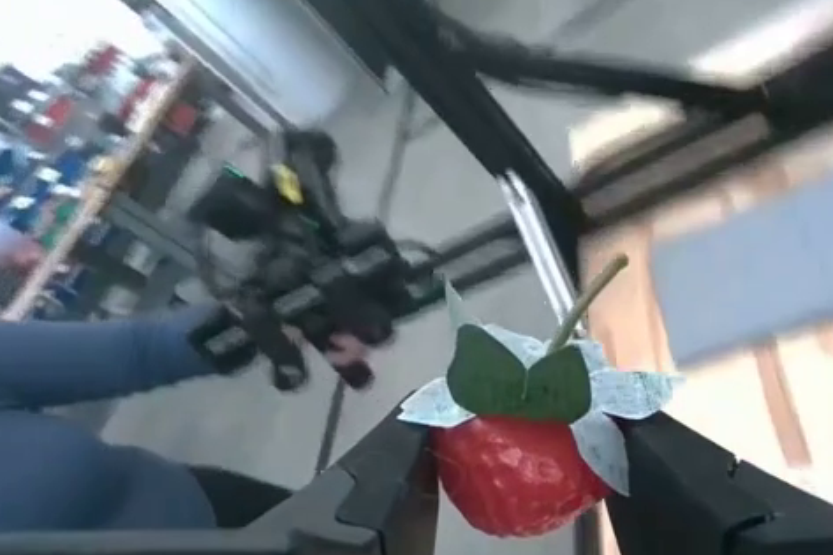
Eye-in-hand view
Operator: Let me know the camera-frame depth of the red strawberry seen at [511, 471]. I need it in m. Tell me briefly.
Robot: Depth: 0.086 m.
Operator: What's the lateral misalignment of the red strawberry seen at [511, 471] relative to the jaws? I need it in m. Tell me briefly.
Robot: That's 0.003 m to the left.
